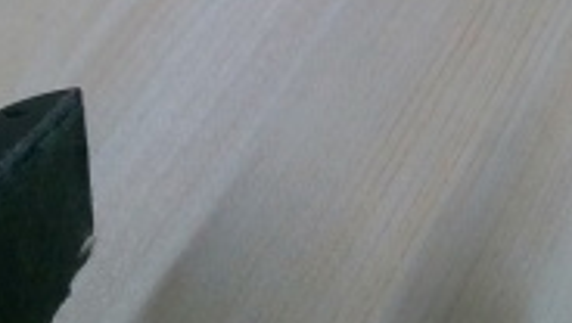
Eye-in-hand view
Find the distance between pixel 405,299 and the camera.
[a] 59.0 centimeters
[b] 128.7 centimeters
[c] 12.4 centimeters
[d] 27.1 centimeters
c

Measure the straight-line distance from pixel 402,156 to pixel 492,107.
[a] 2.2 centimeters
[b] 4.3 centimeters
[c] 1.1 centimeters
a

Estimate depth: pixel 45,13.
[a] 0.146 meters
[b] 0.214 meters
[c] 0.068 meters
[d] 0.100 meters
a

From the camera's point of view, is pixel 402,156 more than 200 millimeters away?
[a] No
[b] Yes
a

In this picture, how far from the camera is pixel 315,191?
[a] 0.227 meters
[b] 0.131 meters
b

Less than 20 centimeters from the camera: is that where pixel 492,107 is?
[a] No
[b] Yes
b

